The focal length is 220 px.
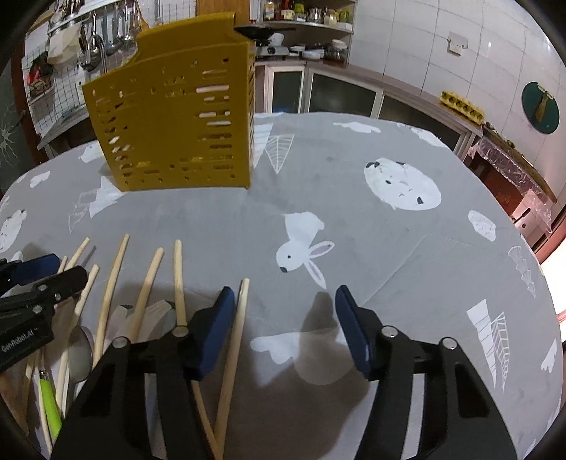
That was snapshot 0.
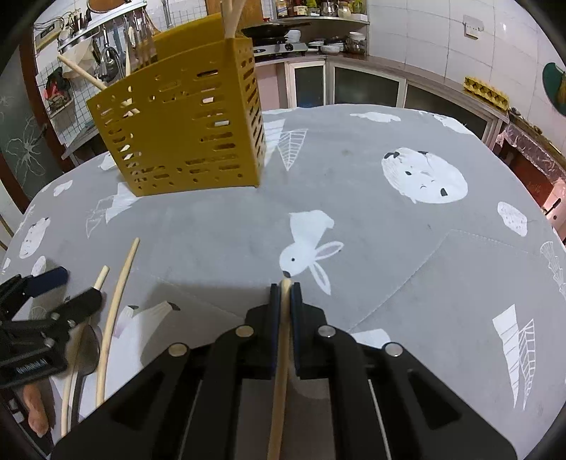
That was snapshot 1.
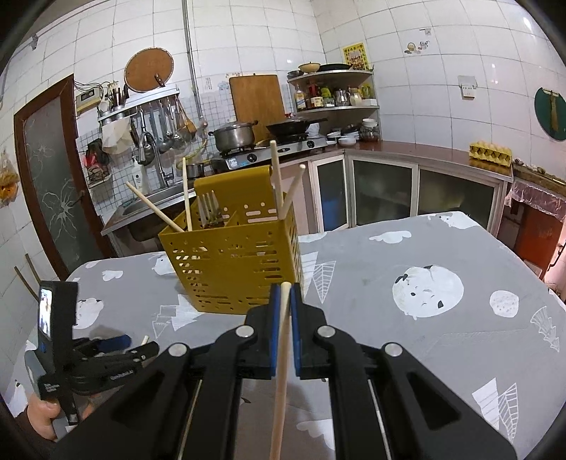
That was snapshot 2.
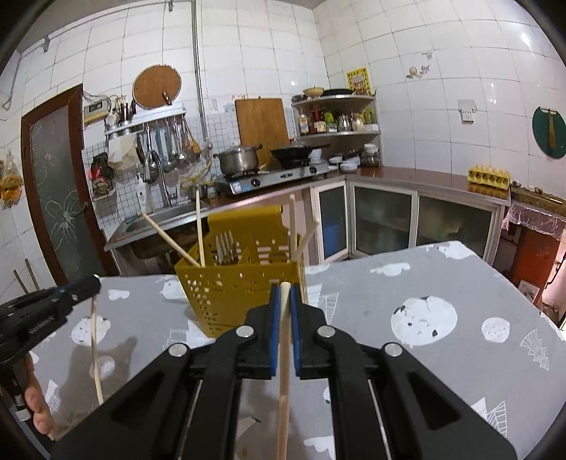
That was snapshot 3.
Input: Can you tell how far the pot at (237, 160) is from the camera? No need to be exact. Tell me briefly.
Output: Roughly 121 cm.
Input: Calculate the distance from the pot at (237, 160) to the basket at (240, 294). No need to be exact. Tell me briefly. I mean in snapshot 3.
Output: Estimated: 112 cm.
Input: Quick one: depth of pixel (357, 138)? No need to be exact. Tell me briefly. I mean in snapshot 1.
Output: Depth: 23 cm.
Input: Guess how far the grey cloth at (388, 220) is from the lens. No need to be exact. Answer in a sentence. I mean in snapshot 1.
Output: It's roughly 15 cm from the lens.
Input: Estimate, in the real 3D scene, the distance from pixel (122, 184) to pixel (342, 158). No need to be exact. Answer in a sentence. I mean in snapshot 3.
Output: I get 183 cm.
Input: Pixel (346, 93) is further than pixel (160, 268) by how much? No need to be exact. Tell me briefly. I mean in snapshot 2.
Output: By about 110 cm.
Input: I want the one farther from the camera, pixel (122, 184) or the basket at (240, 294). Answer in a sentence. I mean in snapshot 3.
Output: Pixel (122, 184), it's more distant.
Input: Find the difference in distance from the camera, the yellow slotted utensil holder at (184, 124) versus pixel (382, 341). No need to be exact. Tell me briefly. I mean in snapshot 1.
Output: 4 cm more distance.
